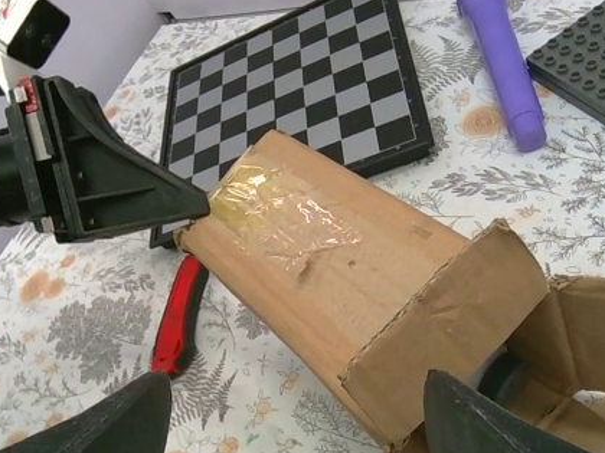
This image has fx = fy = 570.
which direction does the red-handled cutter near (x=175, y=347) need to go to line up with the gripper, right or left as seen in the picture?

right

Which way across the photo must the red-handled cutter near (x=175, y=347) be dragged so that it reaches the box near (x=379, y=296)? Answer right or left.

right

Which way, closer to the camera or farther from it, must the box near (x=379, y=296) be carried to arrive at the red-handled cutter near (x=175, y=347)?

farther

